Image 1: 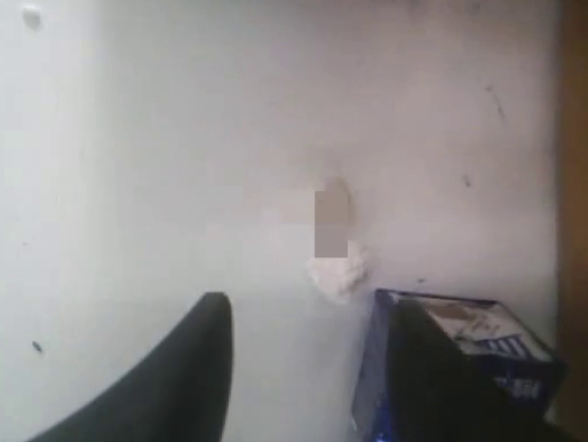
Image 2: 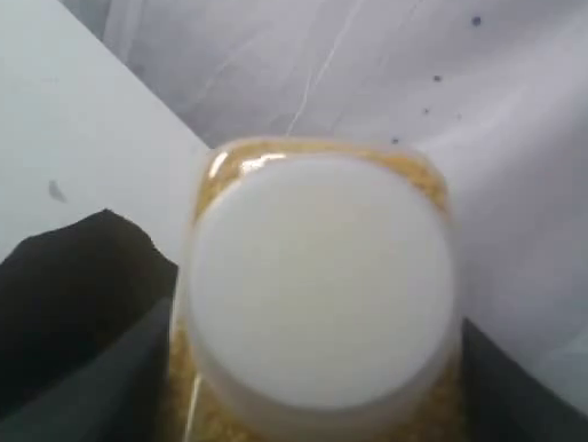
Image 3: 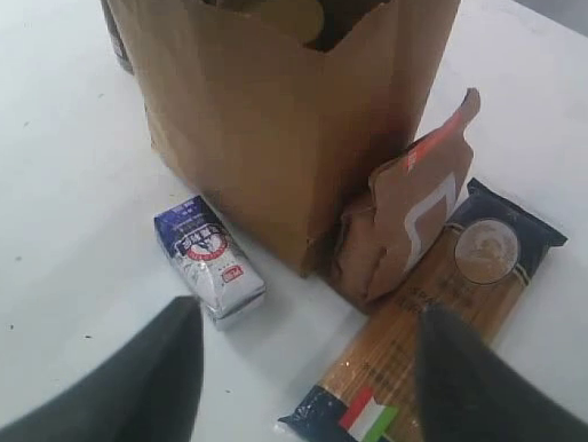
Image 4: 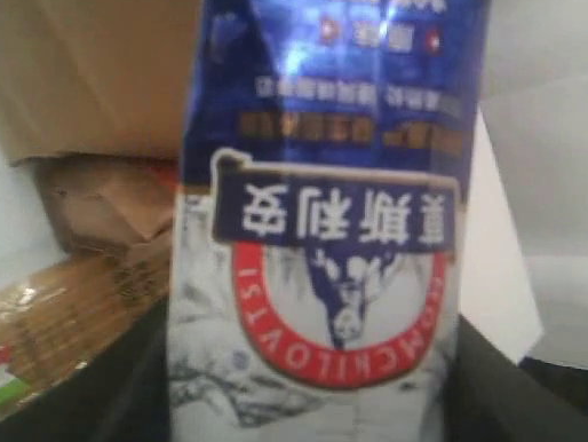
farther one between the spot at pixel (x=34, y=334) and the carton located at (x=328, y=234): The spot at pixel (x=34, y=334).
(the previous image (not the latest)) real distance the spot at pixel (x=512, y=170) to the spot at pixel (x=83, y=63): 0.472 m.
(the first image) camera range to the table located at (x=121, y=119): 0.167 m.
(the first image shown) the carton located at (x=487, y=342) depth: 0.158 m.
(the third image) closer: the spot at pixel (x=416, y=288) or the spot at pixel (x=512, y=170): The spot at pixel (x=416, y=288).
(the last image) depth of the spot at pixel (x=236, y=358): 0.073 m.
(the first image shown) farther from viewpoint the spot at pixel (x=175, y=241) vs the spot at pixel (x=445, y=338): The spot at pixel (x=175, y=241).
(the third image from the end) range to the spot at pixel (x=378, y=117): 0.687 m.
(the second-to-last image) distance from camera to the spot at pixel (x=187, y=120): 0.417 m.
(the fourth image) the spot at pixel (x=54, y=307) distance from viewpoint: 0.353 m.
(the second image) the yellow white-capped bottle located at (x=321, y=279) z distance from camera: 0.081 m.
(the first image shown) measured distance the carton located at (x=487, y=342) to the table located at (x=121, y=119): 0.123 m.
